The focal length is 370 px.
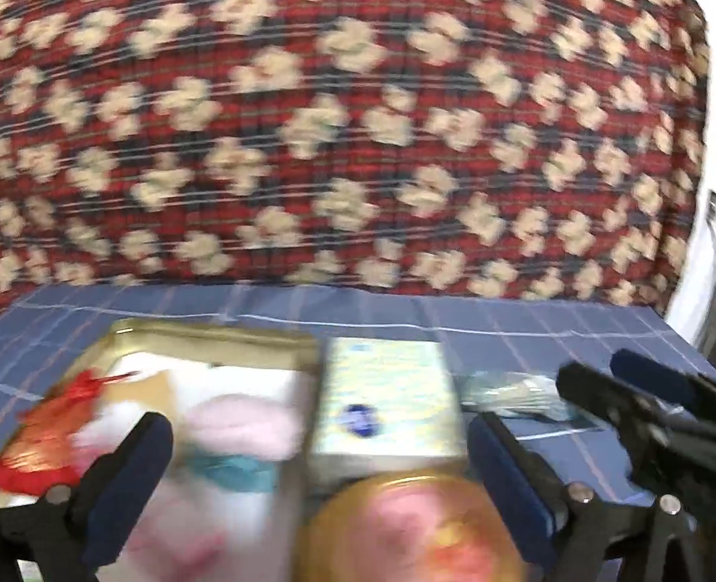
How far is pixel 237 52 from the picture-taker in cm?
35.0

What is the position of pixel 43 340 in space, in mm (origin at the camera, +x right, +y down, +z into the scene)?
(-376, 54, 318)

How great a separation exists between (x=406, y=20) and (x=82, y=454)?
512mm

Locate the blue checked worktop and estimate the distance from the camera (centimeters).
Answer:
[538, 322], 49.2 centimeters

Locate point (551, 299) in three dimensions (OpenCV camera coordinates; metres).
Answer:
(0.336, 0.010, 0.572)

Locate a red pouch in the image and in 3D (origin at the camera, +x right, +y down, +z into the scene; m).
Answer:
(42, 443), at (-0.169, 0.081, 0.130)

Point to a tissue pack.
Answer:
(384, 401)

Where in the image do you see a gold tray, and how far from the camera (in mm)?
(209,328), 309 mm

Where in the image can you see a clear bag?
(509, 392)

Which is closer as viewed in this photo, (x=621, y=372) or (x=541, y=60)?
(x=621, y=372)

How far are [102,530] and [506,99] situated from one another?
55.4 cm

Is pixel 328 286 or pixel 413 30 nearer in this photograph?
pixel 413 30

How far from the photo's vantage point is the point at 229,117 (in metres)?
0.383

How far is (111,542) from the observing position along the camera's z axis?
0.055 metres

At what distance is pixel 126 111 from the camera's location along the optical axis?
354 millimetres

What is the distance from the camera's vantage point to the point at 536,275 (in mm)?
556

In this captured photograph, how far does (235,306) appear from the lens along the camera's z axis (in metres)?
0.443

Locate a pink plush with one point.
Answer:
(244,430)

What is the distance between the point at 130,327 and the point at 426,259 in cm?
39.3

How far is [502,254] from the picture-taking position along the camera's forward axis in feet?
1.757

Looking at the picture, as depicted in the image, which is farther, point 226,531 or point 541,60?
point 541,60

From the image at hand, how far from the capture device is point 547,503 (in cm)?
6.4

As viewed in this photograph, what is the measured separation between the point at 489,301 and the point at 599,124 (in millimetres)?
354
